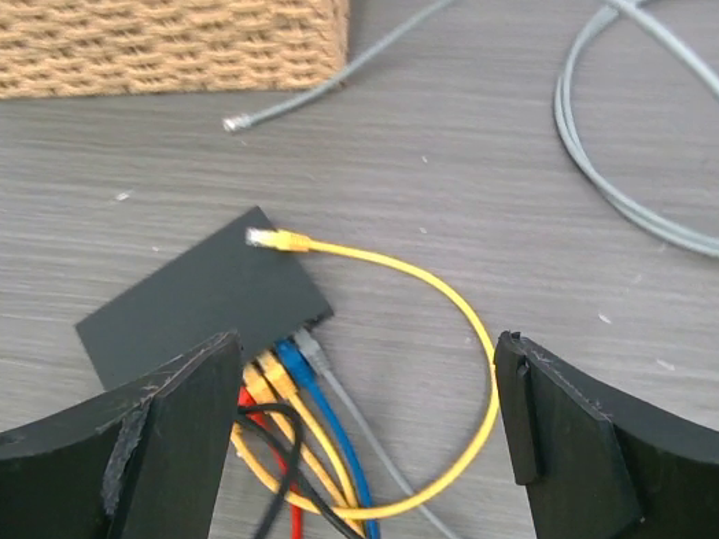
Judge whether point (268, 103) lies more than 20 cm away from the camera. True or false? True
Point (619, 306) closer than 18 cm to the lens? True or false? False
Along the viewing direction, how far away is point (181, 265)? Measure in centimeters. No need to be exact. 39 cm
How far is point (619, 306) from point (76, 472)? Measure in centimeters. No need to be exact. 36 cm
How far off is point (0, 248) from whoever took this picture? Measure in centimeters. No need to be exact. 45 cm
